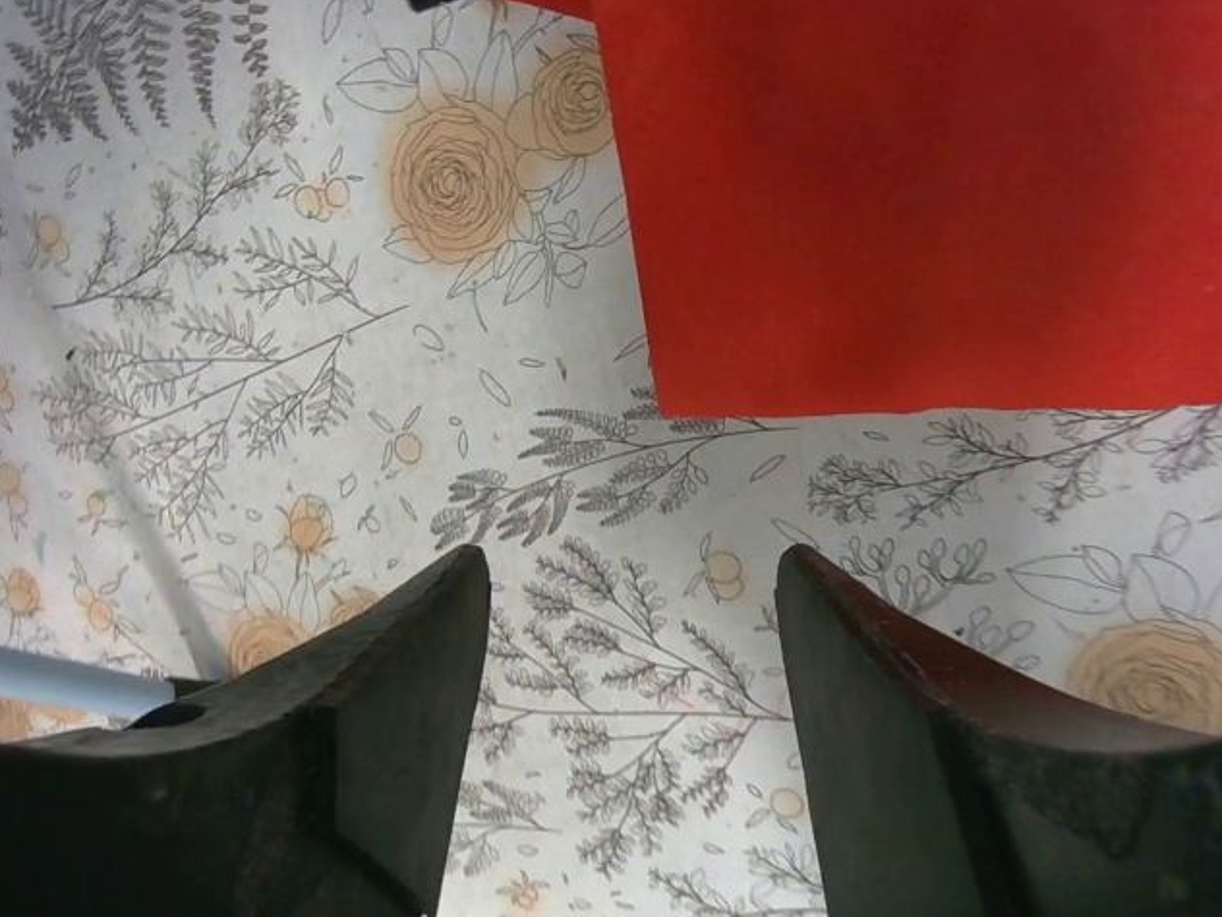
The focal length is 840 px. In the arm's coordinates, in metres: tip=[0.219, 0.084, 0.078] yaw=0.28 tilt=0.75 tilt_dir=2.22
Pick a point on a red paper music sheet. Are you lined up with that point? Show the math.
Red paper music sheet: pixel (1000, 196)
Going straight down, the gripper lands at: (727, 482)
Error right in the picture ~ 0.061 m
Error up in the picture ~ 0.069 m
Picture right, in the arm's axes = (cos(yaw), sin(yaw)) = (cos(0.28), sin(0.28)) = (0.961, 0.276)
Picture up, in the arm's axes = (-sin(yaw), cos(yaw)) = (-0.276, 0.961)
Move = error right * picture right + error up * picture up = 0.061 * (0.961, 0.276) + 0.069 * (-0.276, 0.961) = (0.040, 0.083) m
Goal = tip + move = (0.219, 0.084) + (0.040, 0.083) = (0.259, 0.167) m
Length of the move = sqrt(0.040**2 + 0.083**2) = 0.092 m
Lined up (within 0.02 m)? 0.092 >= 0.02, so no
